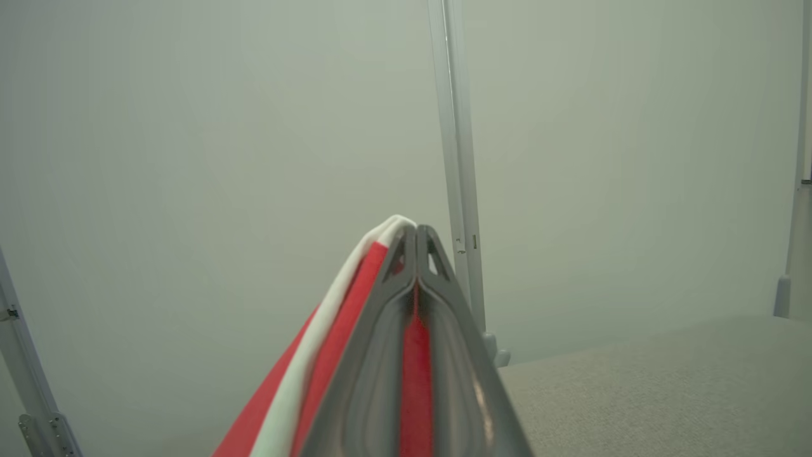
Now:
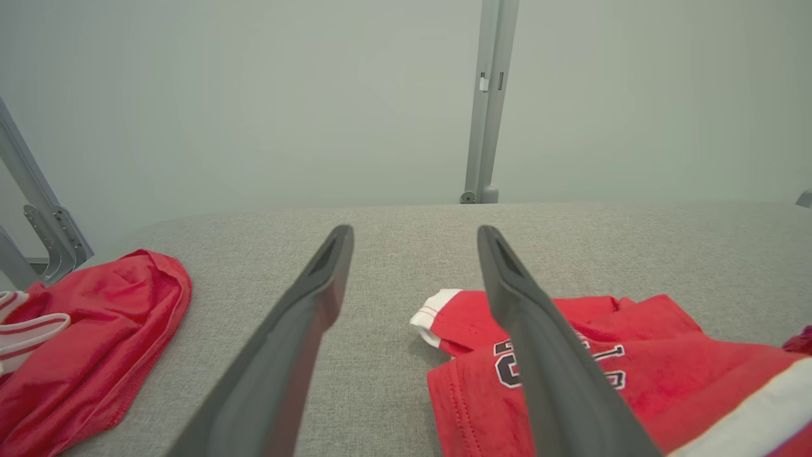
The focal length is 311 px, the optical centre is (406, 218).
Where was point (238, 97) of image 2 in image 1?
[243, 290]
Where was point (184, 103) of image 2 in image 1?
[193, 301]
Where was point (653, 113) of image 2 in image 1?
[611, 245]
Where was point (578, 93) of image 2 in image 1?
[540, 241]
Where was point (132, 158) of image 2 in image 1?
[137, 358]
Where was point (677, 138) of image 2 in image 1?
[640, 261]
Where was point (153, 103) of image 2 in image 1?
[164, 304]
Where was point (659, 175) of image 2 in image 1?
[637, 295]
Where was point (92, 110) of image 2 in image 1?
[105, 316]
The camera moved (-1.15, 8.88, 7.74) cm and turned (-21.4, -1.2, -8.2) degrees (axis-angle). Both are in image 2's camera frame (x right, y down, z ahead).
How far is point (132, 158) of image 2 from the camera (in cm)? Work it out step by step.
Match in image 1: (137, 358)
Lens distortion: too large to triangulate
Depth by eye: about 65.2 cm
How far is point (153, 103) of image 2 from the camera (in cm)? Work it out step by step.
Match in image 1: (164, 304)
Lens distortion: too large to triangulate
Depth by eye: about 59.8 cm
